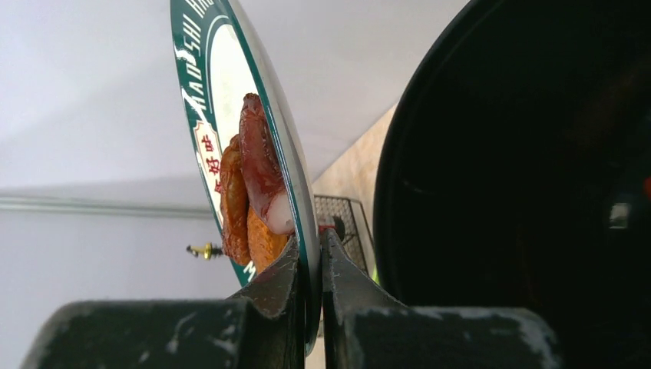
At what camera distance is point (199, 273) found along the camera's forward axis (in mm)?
972

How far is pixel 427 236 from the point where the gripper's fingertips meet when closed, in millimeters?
121

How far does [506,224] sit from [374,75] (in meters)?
0.377

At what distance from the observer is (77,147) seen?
685mm

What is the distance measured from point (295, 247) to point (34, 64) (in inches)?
23.62

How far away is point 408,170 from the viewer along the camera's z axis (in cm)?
23.4

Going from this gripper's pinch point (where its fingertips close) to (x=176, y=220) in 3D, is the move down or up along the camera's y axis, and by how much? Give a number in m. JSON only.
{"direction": "down", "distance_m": 0.081}

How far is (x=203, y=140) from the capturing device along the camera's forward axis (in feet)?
0.815

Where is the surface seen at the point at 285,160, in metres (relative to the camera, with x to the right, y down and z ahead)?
(-0.012, -0.008, 0.096)

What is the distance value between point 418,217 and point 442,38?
118 mm

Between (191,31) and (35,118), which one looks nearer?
(191,31)

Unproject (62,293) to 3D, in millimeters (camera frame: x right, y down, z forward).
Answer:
(-653, 264, 813)

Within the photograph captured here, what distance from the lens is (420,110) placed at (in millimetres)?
218

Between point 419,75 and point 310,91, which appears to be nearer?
point 419,75

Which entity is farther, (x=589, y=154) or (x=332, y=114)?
(x=332, y=114)

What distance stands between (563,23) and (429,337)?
8.82 inches

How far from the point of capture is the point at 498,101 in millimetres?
224

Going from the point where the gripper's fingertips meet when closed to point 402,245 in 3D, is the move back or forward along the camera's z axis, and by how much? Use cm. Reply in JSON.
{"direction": "forward", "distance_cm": 8.1}

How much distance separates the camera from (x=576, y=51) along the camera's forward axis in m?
0.201

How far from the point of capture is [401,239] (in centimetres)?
23.1

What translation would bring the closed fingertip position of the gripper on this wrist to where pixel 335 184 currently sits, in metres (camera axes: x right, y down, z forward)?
(0.029, -0.025, 0.688)

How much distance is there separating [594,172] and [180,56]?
1.136 ft

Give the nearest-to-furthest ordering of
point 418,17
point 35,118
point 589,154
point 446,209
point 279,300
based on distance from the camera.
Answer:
1. point 279,300
2. point 446,209
3. point 589,154
4. point 418,17
5. point 35,118

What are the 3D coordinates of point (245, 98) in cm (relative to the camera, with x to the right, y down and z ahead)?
(-3.8, -4.2, 15.8)

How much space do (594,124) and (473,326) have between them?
30.2cm

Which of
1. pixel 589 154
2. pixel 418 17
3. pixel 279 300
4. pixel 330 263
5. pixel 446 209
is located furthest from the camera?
pixel 418 17

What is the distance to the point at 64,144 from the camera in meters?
0.669
